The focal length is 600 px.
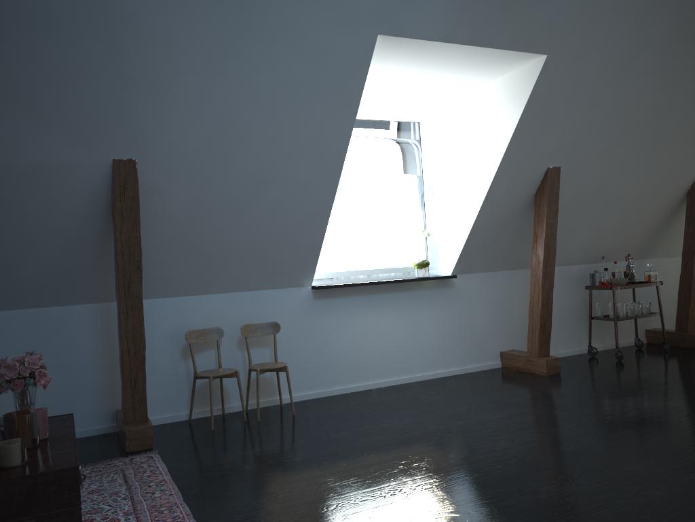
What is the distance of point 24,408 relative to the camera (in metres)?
2.63

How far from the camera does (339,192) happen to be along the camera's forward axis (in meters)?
21.8

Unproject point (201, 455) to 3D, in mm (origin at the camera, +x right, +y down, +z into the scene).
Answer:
(-904, 1204, 3739)

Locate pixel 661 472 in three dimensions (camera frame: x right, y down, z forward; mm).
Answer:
(1566, 1051, 3002)

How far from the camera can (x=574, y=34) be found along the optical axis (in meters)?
4.46

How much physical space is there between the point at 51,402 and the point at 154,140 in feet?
6.65

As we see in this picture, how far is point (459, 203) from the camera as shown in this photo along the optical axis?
5.58m

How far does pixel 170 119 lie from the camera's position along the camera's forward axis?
371 centimetres

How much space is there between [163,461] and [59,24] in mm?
2536

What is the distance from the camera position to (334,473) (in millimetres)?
3271

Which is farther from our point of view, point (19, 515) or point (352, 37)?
point (352, 37)

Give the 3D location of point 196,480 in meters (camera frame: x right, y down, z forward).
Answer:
(-0.83, 1.20, 3.30)

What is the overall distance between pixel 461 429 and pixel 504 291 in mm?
2392

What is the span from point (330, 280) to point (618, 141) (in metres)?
2.88

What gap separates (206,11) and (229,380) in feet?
9.05

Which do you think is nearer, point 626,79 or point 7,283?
point 7,283

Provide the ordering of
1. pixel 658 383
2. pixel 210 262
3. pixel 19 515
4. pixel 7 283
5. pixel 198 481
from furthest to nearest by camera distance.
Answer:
pixel 658 383 → pixel 210 262 → pixel 7 283 → pixel 198 481 → pixel 19 515

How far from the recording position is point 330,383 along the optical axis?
5189 mm

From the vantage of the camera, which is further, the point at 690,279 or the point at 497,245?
the point at 690,279

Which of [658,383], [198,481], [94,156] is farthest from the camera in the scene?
[658,383]

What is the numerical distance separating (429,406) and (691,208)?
3835 mm

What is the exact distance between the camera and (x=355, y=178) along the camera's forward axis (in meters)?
21.9

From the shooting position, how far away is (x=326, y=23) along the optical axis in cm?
369
